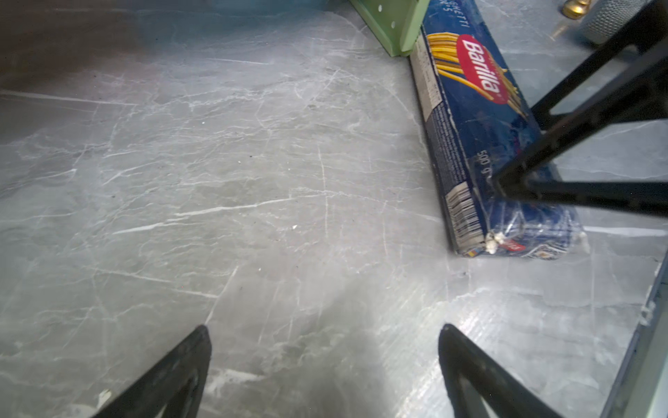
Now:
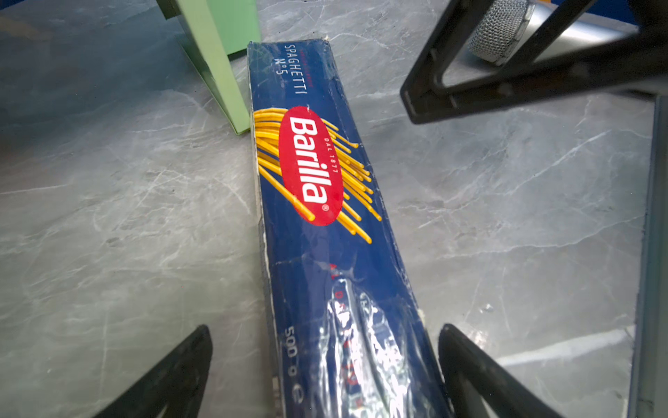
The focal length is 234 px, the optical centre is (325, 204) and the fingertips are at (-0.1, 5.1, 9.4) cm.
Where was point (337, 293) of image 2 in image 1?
[513, 141]
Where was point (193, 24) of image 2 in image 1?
out of view
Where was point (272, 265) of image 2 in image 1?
[461, 123]
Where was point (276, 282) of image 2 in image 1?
[466, 131]
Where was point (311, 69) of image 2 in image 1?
[466, 13]
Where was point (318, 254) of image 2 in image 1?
[499, 117]
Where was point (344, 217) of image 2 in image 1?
[511, 103]
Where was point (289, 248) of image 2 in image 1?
[477, 113]
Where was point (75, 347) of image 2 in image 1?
[302, 160]
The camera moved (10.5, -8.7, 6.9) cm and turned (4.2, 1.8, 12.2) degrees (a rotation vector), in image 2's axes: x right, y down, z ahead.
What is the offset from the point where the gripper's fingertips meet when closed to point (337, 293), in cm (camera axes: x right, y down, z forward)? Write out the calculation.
Match in image 1: (513, 141)
Lens distortion: small
With the camera's turn undone = (513, 141) rotated by (-4.2, -1.8, -12.2) degrees = (482, 125)
Parallax in y = 125 - 293 = -168 px
Pixels from centre = 125 - 204 = -79 px
Depth = (focal length × move down - pixels from centre × move ahead) / parallax = (234 × (-8.7) - (-79) × 6.9) / (-168) = (-2035.8 - (-545.1)) / (-168) = -1490.7 / (-168) = 8.9 cm
Right of the camera ≈ 0.4 cm
Down from the camera ≈ 3.2 cm
Offset = (right, down, depth) - fingertips = (0.4, 3.2, 8.9) - (-0.1, 5.1, 9.4) = (0.5, -1.9, -0.5) cm
Between the fingers? no
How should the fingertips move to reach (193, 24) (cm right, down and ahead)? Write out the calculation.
Match in image 1: out of view, so can't triangulate
Depth by eye ≈ 11.8 cm
Right of the camera ≈ -6.7 cm
Down from the camera ≈ -8.5 cm
Offset = (right, down, depth) - fingertips = (-6.7, -8.5, 11.8) - (-0.1, 5.1, 9.4) = (-6.6, -13.6, 2.4) cm
Between the fingers? no
